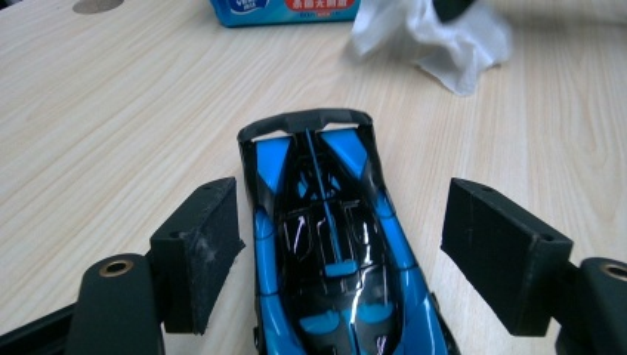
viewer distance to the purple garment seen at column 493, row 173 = Can't see any purple garment
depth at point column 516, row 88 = 9 inches
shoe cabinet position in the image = Can't see any shoe cabinet
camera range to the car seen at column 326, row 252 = 5 inches
